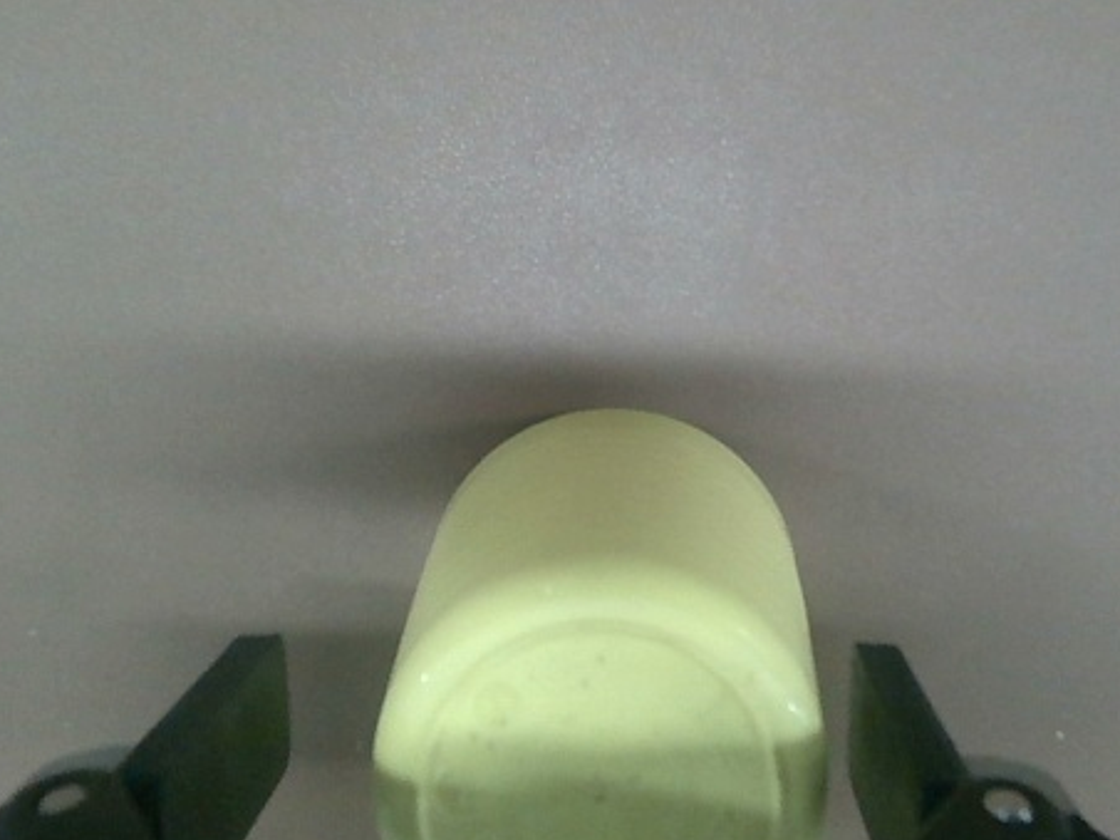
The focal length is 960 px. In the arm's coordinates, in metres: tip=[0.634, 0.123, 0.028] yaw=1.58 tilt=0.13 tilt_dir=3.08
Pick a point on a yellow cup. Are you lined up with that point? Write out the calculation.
Yellow cup: at (598, 672)
Where the gripper would land: (577, 667)
Gap right in the image: about 0.005 m
Gap up in the image: about 0.017 m
Image right, in the arm's axes = (cos(yaw), sin(yaw)) = (cos(1.58), sin(1.58)) = (-0.009, 1.000)
Image up, in the arm's axes = (-sin(yaw), cos(yaw)) = (-1.000, -0.009)
Move = gap right * image right + gap up * image up = 0.005 * (-0.009, 1.000) + 0.017 * (-1.000, -0.009) = (-0.017, 0.005) m
New position = tip + move = (0.634, 0.123) + (-0.017, 0.005) = (0.617, 0.128) m
Distance to move = sqrt((-0.017)^2 + 0.005^2) = 0.018 m
Lined up (within 0.02 m)? 0.018 < 0.02, so yes
